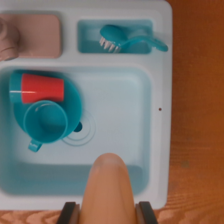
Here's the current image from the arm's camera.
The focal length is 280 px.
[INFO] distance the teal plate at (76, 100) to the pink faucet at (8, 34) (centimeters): 13.9
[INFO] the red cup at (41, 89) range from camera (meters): 0.378
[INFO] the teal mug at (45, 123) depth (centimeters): 42.0
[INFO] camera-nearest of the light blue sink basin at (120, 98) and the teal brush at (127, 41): teal brush
